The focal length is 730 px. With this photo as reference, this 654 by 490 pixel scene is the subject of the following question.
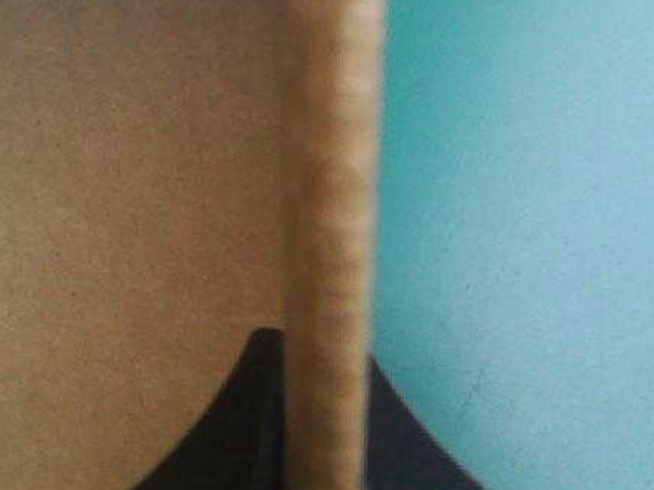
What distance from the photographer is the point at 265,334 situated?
0.376ft

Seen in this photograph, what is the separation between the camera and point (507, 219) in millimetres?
362

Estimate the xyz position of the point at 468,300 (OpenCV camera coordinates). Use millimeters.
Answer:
(66, 26, 350)

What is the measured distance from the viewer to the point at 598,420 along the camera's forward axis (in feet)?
1.054

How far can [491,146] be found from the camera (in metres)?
0.378

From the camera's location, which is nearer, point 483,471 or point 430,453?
point 430,453

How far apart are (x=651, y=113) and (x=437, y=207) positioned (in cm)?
11.5

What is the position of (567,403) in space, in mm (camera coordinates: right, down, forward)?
(102, 67, 326)

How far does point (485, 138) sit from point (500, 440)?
0.148 meters

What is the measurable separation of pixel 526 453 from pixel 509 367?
0.119 feet

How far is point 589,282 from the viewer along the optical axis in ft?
1.127

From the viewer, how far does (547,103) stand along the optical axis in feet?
1.252

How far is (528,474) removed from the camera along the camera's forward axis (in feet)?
1.047

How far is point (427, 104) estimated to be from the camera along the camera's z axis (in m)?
0.394

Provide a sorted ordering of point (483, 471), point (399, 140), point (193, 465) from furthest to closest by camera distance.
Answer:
point (399, 140) > point (483, 471) > point (193, 465)

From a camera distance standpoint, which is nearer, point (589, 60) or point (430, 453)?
point (430, 453)

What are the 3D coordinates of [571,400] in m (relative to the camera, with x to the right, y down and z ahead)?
(0.104, 0.066, 0.327)

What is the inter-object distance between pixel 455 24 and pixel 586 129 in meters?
0.097

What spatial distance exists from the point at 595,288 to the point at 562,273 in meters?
0.015

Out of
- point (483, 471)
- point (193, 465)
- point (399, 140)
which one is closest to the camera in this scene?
point (193, 465)

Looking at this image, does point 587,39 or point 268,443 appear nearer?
point 268,443

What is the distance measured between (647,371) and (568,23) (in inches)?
7.43

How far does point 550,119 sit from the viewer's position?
1.239 feet
